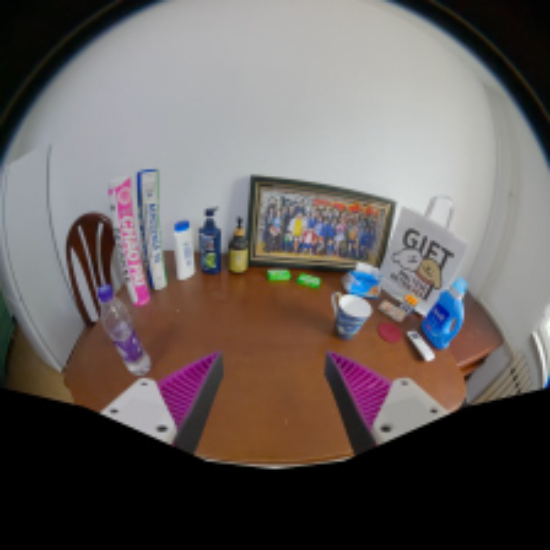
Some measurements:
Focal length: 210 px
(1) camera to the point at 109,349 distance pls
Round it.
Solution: 40 centimeters
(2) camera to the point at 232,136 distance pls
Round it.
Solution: 65 centimeters
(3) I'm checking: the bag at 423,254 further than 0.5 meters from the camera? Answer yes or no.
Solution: Yes
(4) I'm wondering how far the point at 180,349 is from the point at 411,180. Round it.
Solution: 110 centimeters
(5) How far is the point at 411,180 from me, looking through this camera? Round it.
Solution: 77 centimeters
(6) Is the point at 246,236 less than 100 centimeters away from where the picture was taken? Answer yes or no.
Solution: Yes
